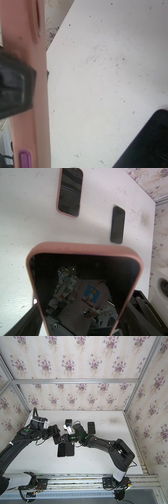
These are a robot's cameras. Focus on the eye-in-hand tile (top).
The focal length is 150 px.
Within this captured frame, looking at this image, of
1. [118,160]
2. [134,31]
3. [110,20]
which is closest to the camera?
[118,160]

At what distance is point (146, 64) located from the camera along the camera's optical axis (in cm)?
28.1

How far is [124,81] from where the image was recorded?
0.29 metres

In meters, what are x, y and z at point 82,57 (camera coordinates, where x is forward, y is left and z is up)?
(0.388, 0.008, 0.062)

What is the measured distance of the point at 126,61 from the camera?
0.31 meters

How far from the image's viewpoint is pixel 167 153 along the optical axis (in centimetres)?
21.4

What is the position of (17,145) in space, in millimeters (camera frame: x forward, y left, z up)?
(59, 29, -25)

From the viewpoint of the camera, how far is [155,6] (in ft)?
1.01

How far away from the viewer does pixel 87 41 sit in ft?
1.30

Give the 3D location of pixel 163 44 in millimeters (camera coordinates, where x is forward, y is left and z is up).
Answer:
(275, -116, 56)

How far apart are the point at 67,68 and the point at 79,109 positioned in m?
0.12

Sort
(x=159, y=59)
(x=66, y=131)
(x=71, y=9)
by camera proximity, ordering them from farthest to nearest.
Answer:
(x=71, y=9)
(x=66, y=131)
(x=159, y=59)

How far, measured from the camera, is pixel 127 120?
26.6 cm

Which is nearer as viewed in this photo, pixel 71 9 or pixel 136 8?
pixel 136 8

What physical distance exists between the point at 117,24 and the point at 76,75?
13.5 centimetres

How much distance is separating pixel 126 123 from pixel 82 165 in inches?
4.37

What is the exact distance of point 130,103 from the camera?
27.3 cm

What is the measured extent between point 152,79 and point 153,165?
11.7 centimetres

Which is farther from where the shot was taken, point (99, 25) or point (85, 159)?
point (99, 25)

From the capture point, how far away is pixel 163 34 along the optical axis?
280mm

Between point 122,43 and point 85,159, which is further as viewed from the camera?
point 122,43

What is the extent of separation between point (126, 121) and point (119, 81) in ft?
0.23
